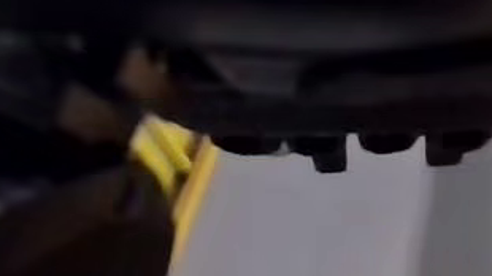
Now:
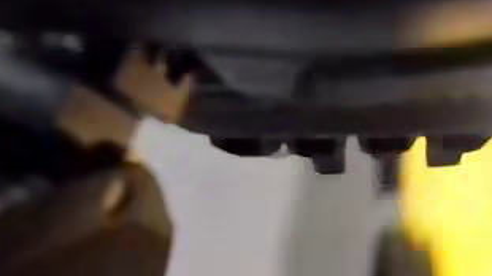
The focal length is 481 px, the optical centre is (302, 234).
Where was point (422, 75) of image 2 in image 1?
on the gripper
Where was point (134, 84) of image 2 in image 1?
on the gripper
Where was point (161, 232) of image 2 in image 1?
on the gripper
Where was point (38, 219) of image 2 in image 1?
on the gripper
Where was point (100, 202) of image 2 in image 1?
on the gripper
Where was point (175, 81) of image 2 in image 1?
on the gripper
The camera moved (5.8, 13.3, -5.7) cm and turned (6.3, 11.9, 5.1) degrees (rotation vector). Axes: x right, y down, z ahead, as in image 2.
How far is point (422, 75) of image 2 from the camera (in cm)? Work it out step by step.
In image 1: it moves with the camera, so can't triangulate
Depth ≈ 5.5 cm
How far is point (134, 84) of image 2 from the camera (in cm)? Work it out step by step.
In image 1: it moves with the camera, so can't triangulate
Depth ≈ 5.4 cm
